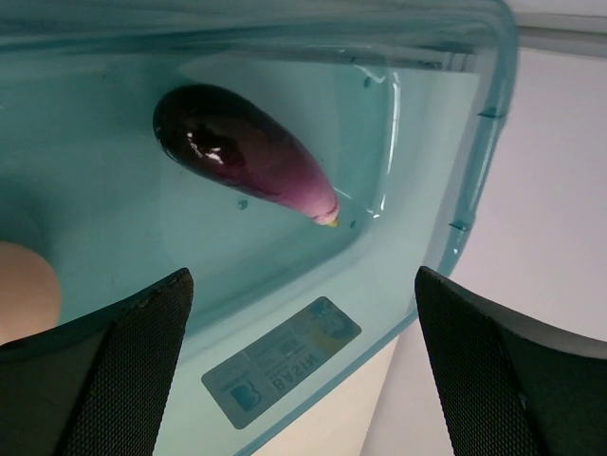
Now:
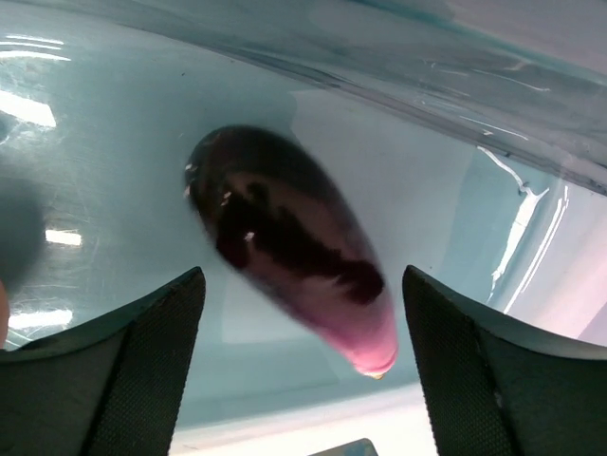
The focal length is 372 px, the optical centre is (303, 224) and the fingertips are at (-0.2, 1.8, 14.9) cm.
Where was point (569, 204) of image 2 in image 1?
[402, 85]
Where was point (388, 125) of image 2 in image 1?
[273, 65]
